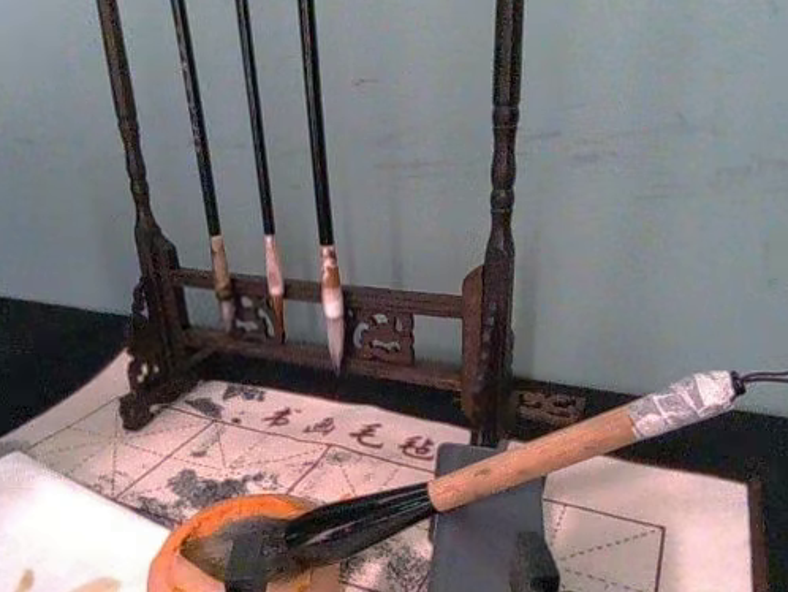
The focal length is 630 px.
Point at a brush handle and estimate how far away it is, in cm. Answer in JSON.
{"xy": [703, 394], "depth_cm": 20.0}
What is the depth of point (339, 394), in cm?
47.7
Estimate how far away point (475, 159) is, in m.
0.442
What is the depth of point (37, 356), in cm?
60.3
